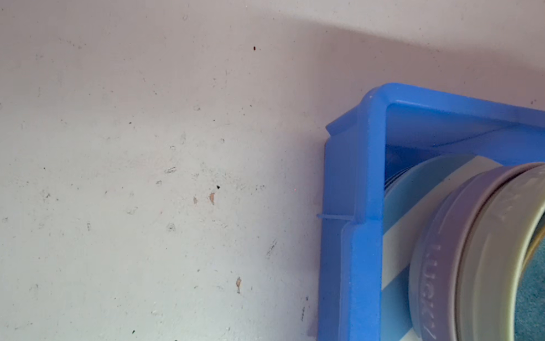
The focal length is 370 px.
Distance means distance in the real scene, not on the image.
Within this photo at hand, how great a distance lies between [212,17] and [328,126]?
0.392 feet

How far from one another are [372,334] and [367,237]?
0.159ft

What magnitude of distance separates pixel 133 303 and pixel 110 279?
0.02 metres

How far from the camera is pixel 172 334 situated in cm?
26.2

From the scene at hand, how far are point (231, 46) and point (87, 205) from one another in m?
0.15

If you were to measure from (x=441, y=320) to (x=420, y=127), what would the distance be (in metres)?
0.12

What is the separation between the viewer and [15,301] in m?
0.24

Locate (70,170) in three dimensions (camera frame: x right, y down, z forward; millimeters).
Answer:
(-136, 0, 254)

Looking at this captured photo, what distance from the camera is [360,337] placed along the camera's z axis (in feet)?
0.64

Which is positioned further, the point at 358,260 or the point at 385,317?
the point at 385,317

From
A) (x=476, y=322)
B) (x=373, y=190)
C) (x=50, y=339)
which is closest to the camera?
(x=476, y=322)

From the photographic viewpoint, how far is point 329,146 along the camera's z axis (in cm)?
29.2

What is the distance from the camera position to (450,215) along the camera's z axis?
21.1cm

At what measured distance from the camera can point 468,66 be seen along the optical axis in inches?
13.96

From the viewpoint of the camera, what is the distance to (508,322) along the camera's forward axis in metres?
0.16

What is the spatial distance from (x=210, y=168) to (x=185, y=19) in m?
0.11

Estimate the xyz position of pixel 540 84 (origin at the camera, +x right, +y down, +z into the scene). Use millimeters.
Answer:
(278, -83, 378)

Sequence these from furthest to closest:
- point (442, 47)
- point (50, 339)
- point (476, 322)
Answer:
point (442, 47)
point (50, 339)
point (476, 322)

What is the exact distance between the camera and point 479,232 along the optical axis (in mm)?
188

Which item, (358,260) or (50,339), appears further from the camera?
(50,339)

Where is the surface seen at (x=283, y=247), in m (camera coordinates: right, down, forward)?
(0.009, 0.056, 0.289)

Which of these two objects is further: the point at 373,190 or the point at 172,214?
the point at 172,214

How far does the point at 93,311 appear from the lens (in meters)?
0.25
